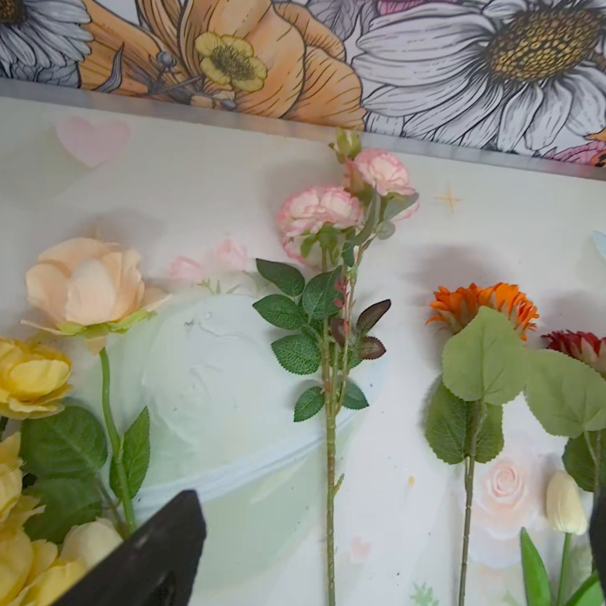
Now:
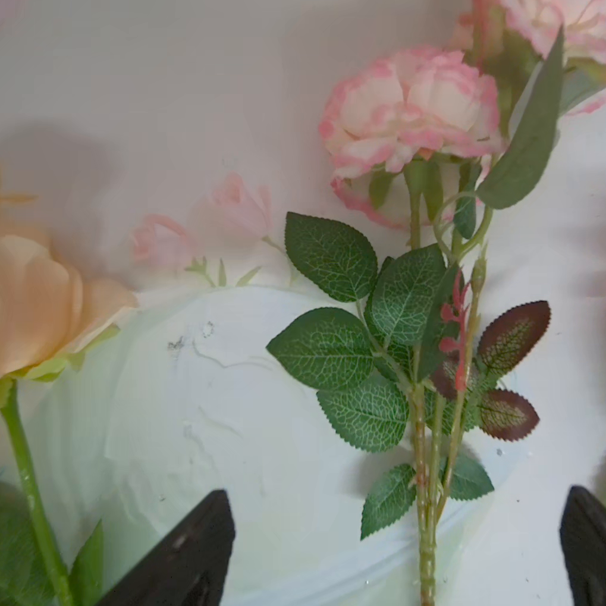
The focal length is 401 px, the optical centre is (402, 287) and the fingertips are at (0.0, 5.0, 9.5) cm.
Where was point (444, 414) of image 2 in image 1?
[339, 356]
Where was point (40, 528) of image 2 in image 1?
[103, 419]
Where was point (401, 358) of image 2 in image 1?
[317, 327]
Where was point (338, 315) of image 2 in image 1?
[285, 299]
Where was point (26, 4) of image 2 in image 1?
[122, 153]
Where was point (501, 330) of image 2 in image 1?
[367, 313]
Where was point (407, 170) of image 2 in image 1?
[320, 235]
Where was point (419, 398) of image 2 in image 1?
[326, 346]
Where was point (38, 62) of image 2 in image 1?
[125, 179]
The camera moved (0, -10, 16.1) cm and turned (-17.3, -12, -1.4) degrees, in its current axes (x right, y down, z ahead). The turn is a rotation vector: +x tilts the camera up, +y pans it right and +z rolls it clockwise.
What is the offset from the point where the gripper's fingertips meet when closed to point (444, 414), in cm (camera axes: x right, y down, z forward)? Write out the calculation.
In image 1: (339, 356)
Lens distortion: small
With the camera's turn undone = (339, 356) rotated by (17.3, 12, 1.4) degrees = (424, 233)
Shift in y = 233 − 414 = -181 px
Pixels from centre = 233 − 287 = -54 px
Depth = (focal length × move down − pixels from centre × move ahead) / shift = (401 × (-10) − (-54) × 16.1) / (-181) = (-4010 − (-869.4)) / (-181) = -3140.6 / (-181) = 17.4 cm
Right of the camera ≈ 1.8 cm
Down from the camera ≈ 5.1 cm
From the fingertips = (right, down, depth) − fingertips = (1.8, 5.1, 17.4) − (0.0, 5.0, 9.5) = (1.8, 0.1, 7.9) cm
Between the fingers? no
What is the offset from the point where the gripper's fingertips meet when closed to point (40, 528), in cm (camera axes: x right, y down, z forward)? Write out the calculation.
In image 1: (103, 419)
Lens distortion: small
With the camera's turn undone = (103, 419) rotated by (17.3, 12, 1.4) degrees = (226, 280)
Shift in y = 280 − 528 = -248 px
Pixels from centre = 280 − 287 = -7 px
Depth = (focal length × move down − pixels from centre × move ahead) / shift = (401 × (-10) − (-7) × 16.1) / (-248) = (-4010 − (-112.7)) / (-248) = -3897.3 / (-248) = 15.7 cm
Right of the camera ≈ -14.2 cm
Down from the camera ≈ 8.9 cm
From the fingertips = (right, down, depth) − fingertips = (-14.2, 8.9, 15.7) − (0.0, 5.0, 9.5) = (-14.2, 3.9, 6.2) cm
Between the fingers? no
